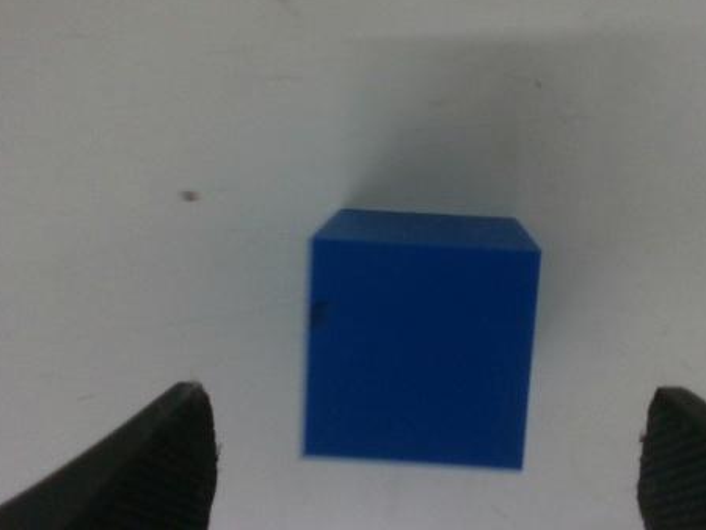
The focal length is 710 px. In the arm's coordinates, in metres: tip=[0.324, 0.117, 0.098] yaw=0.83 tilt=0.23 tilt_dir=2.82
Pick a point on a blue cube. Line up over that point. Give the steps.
Blue cube: pixel (422, 334)
Where the gripper would land: (437, 369)
Gap right in the picture ≈ -0.003 m
Gap up in the picture ≈ 0.008 m
Picture right, in the arm's axes = (cos(yaw), sin(yaw)) = (cos(0.83), sin(0.83)) = (0.675, 0.738)
Picture up, in the arm's axes = (-sin(yaw), cos(yaw)) = (-0.738, 0.675)
Move = gap right * picture right + gap up * picture up = -0.003 * (0.675, 0.738) + 0.008 * (-0.738, 0.675) = (-0.008, 0.003) m
Goal = tip + move = (0.324, 0.117) + (-0.008, 0.003) = (0.316, 0.120) m
Length of the move = sqrt((-0.008)^2 + 0.003^2) = 0.009 m
Lined up before moving (within 0.02 m)? 0.009 < 0.02, so yes
